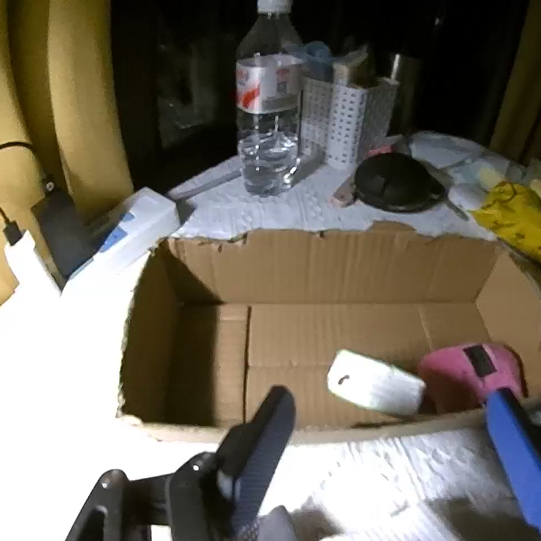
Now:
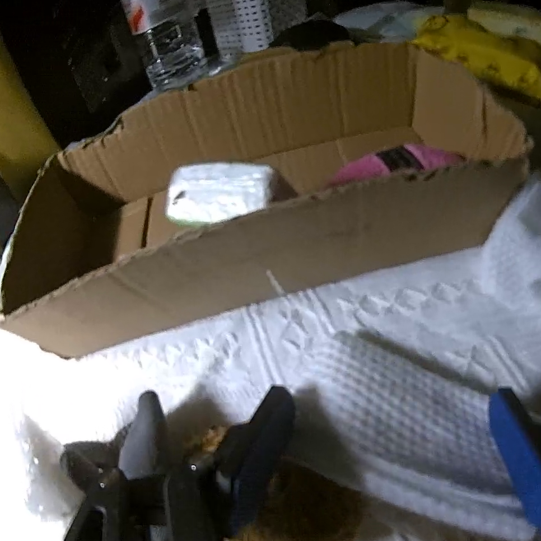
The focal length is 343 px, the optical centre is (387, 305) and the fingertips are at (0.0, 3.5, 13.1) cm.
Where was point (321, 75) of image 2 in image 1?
[426, 255]
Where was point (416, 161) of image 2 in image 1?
[491, 363]
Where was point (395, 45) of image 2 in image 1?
[487, 243]
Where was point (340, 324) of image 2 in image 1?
[418, 469]
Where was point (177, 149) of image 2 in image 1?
[288, 276]
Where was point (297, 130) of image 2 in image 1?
[392, 290]
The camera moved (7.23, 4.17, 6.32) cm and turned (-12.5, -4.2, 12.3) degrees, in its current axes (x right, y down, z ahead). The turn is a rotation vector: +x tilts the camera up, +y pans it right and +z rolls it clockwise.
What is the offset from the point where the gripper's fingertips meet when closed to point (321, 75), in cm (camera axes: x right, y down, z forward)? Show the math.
Same point in image 1: (426, 255)
Lens distortion: too large to triangulate
Depth ≈ 17.0 cm
Right of the camera ≈ -4.0 cm
Down from the camera ≈ -13.8 cm
From the fingertips = (right, down, depth) - fingertips = (-4.0, -13.8, 17.0) - (0.0, 3.5, 13.1) = (-4.0, -17.3, 3.9) cm
If I closed now, would that point be between the fingertips? no
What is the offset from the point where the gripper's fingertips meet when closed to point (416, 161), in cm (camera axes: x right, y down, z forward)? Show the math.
Same point in image 1: (491, 363)
Lens distortion: small
With the camera's turn undone = (491, 363) rotated by (12.5, 4.2, -12.3) degrees = (521, 262)
Disparity in x = 521 - 416 = 105 px
Pixels from centre = 521 - 387 = 134 px
Depth = (focal length * move right - pixels from centre * move ahead) / disparity = (343 * 7.23 - 134 * 6.32) / 105 = (2479.89 - 846.88) / 105 = 1633.01 / 105 = 15.6 cm
Right of the camera ≈ 1.4 cm
Down from the camera ≈ -7.0 cm
From the fingertips = (right, down, depth) - fingertips = (1.4, -7.0, 15.6) - (0.0, 3.5, 13.1) = (1.4, -10.5, 2.5) cm
If I closed now, would that point be between the fingertips? no
